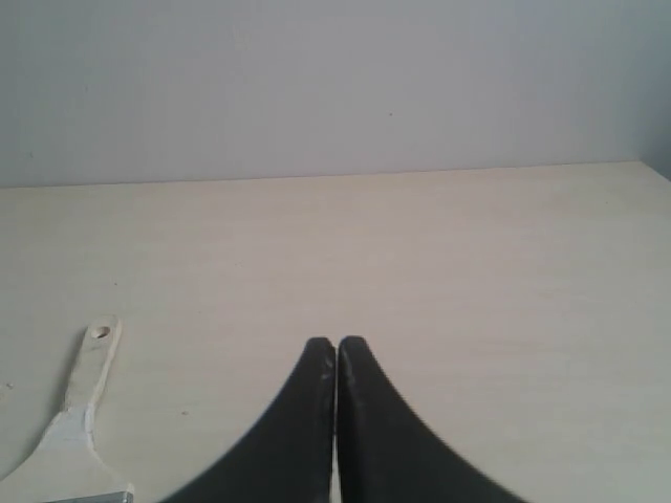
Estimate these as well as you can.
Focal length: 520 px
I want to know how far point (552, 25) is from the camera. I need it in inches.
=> That's 23.5 in.
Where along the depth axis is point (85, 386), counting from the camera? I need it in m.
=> Maybe 0.377 m.
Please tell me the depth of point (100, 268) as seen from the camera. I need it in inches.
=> It's about 20.0 in away.
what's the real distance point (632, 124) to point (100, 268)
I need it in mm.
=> Just about 655 mm.
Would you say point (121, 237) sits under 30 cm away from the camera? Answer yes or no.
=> no
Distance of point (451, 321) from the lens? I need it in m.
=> Depth: 0.431 m.
